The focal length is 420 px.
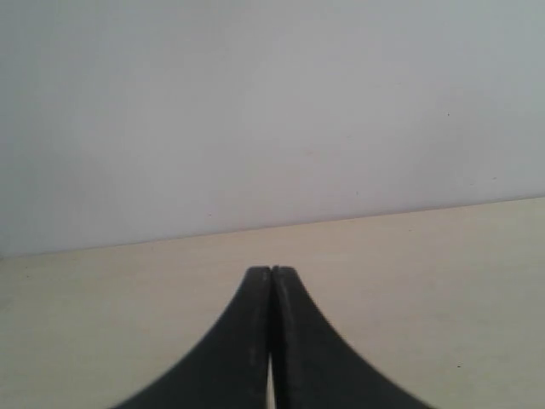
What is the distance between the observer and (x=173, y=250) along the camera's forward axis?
2.183 feet

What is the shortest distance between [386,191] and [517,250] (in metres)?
0.213

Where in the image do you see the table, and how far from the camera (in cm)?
(426, 273), 54.8 cm

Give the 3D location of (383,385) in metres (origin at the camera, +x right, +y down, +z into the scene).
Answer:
(0.017, 0.031, 0.065)

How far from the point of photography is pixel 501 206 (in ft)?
2.391

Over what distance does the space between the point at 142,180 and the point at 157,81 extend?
6.23 inches

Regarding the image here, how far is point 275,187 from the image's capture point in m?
0.695

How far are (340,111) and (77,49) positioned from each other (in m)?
0.386

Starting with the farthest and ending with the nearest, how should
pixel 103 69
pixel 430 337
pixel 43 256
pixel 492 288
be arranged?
pixel 43 256 > pixel 103 69 > pixel 492 288 > pixel 430 337

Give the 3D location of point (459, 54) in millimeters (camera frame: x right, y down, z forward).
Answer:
(288, -200, 647)

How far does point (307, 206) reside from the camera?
0.717m

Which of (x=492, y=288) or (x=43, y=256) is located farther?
(x=43, y=256)

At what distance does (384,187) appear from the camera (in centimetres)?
72.1

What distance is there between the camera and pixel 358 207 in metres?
0.730

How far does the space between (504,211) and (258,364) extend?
0.750 meters

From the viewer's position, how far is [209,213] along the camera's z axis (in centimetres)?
70.0

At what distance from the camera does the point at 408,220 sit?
70.3 centimetres

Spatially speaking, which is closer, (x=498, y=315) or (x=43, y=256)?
(x=498, y=315)
